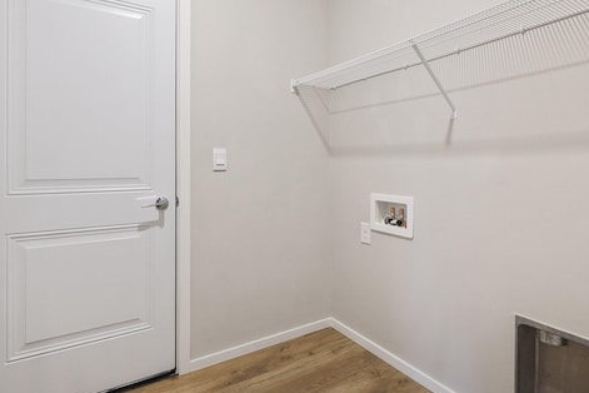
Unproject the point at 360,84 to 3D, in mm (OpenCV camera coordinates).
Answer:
(405, -682, 2115)

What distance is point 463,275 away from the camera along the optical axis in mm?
1607

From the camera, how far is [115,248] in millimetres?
1735

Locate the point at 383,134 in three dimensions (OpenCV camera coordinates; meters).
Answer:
(0.51, -0.35, 1.98)

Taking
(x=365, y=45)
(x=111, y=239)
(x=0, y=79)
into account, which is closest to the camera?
(x=0, y=79)

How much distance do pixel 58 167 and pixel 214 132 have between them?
0.74 m

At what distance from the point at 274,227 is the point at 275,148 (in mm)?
488

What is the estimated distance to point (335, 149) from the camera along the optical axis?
2.35m

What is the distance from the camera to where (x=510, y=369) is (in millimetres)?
1441

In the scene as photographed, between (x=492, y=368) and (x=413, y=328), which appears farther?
(x=413, y=328)

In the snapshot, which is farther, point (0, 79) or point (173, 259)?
point (173, 259)

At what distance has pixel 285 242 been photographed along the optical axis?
2.25m

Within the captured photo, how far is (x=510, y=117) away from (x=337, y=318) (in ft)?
5.43

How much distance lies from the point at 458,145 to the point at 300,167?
39.0 inches

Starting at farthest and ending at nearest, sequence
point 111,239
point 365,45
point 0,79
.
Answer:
1. point 365,45
2. point 111,239
3. point 0,79

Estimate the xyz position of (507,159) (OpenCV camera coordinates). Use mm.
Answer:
(867, -152, 1413)

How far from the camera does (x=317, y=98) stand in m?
2.32

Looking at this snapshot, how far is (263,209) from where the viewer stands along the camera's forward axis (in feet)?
7.06

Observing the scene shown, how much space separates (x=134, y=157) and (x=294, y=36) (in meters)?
1.22

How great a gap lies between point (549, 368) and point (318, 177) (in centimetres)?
153

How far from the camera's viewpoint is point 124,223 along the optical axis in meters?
1.74

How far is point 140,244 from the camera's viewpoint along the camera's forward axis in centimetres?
179
